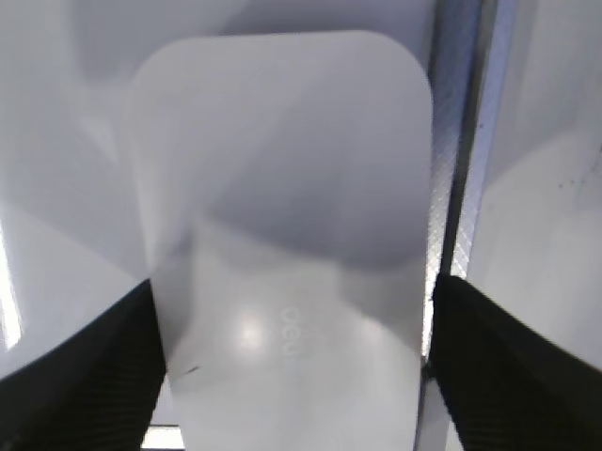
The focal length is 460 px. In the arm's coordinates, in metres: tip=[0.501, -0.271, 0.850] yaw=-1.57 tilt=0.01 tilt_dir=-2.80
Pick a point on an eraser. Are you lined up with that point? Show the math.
Eraser: at (282, 188)
Going straight down, the gripper lands at: (298, 305)
Offset right in the picture ≈ -0.004 m
Offset up in the picture ≈ 0.036 m
Picture right, in the arm's axes = (cos(yaw), sin(yaw)) = (cos(-1.57), sin(-1.57)) = (0.001, -1.000)
Picture up, in the arm's axes = (-sin(yaw), cos(yaw)) = (1.000, 0.001)
Move = offset right × picture right + offset up × picture up = -0.004 × (0.001, -1.000) + 0.036 × (1.000, 0.001) = (0.036, 0.004) m
New position = tip + move = (0.501, -0.271) + (0.036, 0.004) = (0.537, -0.267) m
Length of the move = √(0.036² + 0.004²) = 0.036 m
Lined up (within 0.02 m)? 0.036 ≥ 0.02, so no
